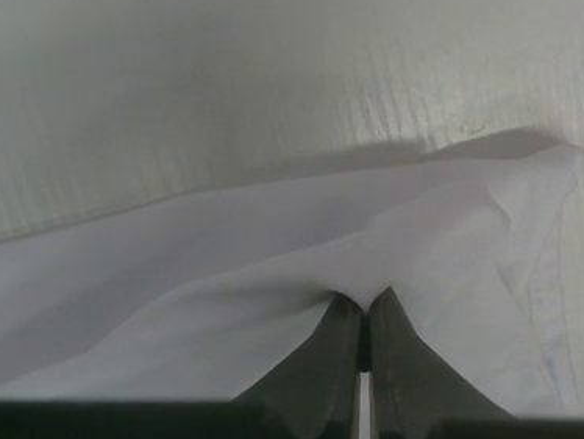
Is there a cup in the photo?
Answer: No, there isn't a cup.
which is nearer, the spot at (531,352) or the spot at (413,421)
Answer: the spot at (413,421)
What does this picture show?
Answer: A dark two-fingered gripper is pinching a piece of white fabric that lies on a pale surface.
